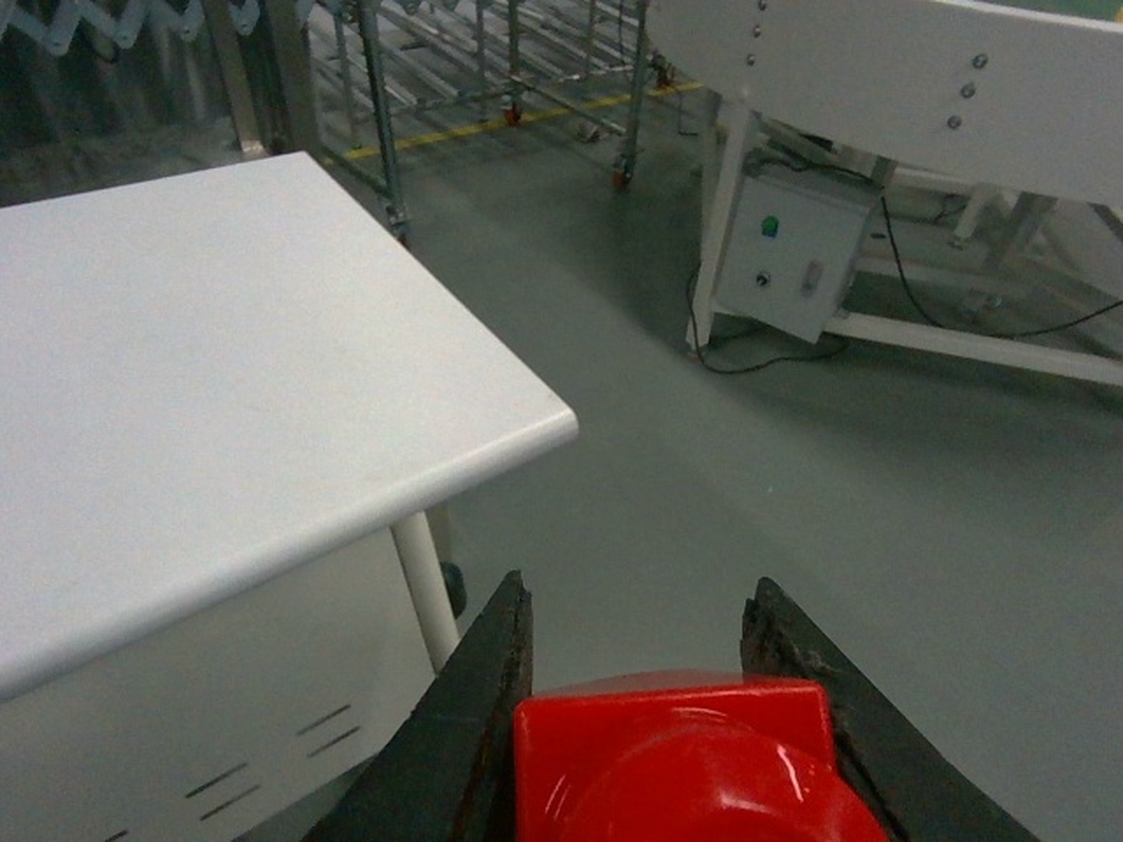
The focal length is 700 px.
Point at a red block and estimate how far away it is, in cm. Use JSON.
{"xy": [693, 763], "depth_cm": 6.1}
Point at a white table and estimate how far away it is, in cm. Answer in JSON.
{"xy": [211, 369], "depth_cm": 46.5}
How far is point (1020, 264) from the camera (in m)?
1.926
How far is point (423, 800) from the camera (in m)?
0.061
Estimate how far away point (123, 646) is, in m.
0.334
